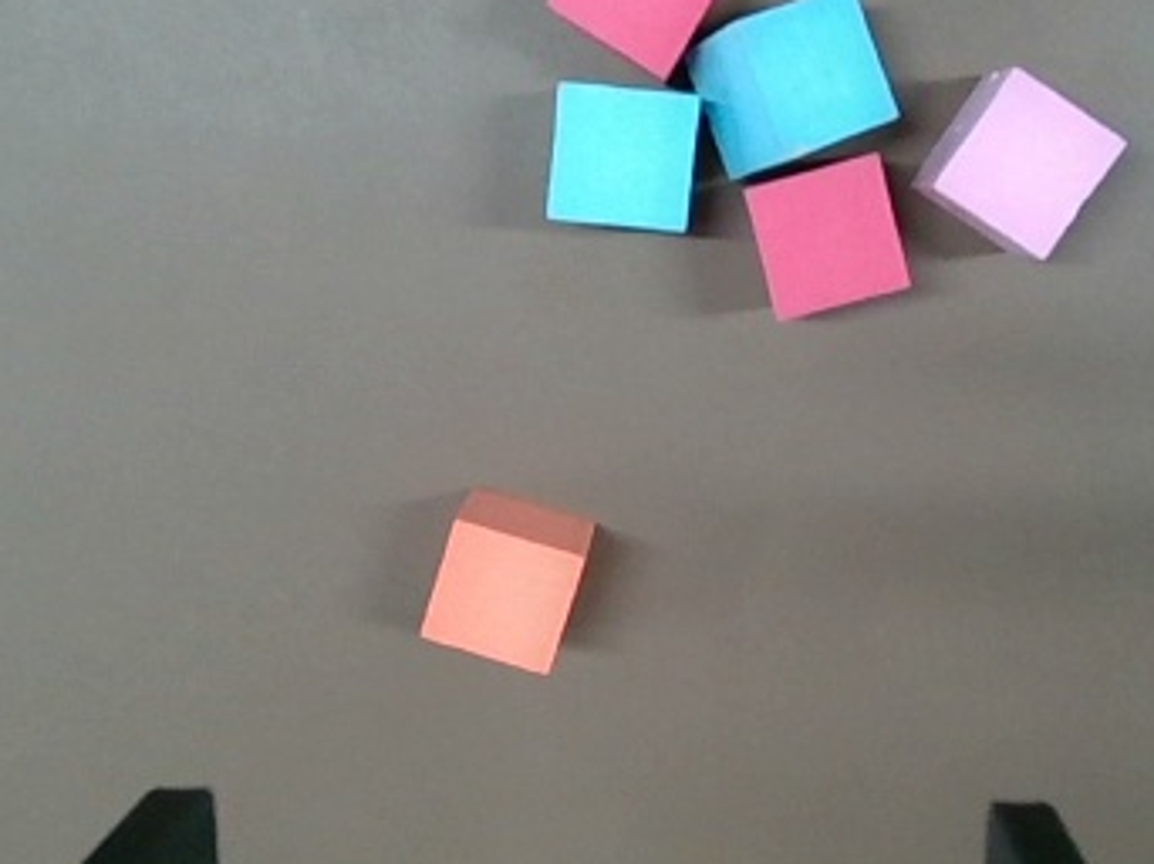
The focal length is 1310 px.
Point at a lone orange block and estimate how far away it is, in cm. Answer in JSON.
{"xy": [507, 582], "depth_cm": 59.5}
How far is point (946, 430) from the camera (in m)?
0.64
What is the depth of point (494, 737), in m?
0.67
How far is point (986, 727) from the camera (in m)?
0.67
